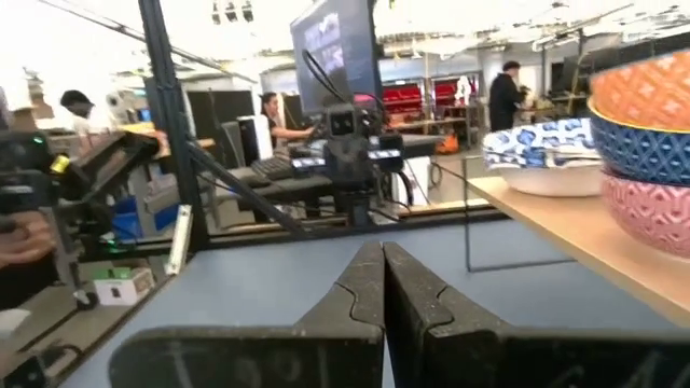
how far r the fingers from the white bowl at (547, 182)
Use centimeters. Number only.
34.4
To aim at the patterned bowl at (645, 154), where should the TCP go, across and up or down (centimeters)? Number only. Positive means right and down.
+16.5, -0.7
Question for the scene: gripper goes 4.6 centimeters ahead in its facing direction — is the patterned bowl at (645, 154) still beyond it?
yes
